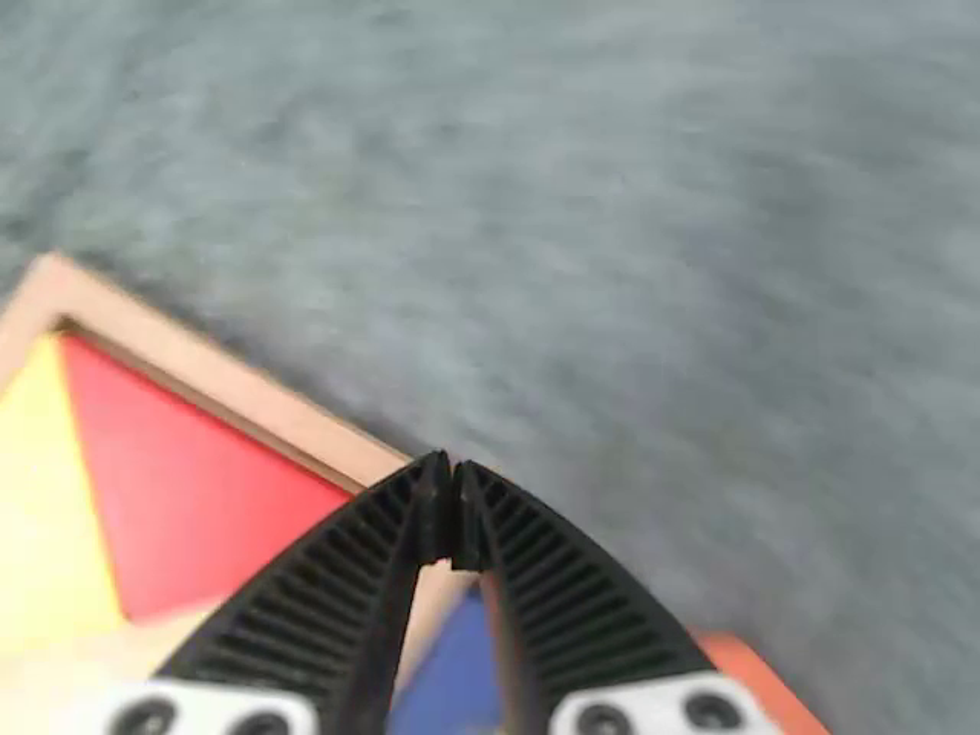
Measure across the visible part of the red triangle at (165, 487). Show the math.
Actual size ≈ 4.2 cm
Opposite edges: (115, 575), (207, 416)
Size in pixels = √((207 − 115)² + (575 − 416)²) = 184 px
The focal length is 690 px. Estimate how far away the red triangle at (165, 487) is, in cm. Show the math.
Distance = focal length × actual size ÷ size in pixels = 690 × 4.2 ÷ 184 = 15.8 cm
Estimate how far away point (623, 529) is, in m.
0.18
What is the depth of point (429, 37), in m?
0.17
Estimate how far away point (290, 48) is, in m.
0.17
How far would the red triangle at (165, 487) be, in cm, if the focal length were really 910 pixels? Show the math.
Distance = focal length × actual size ÷ size in pixels = 910 × 4.2 ÷ 184 = 20.8 cm
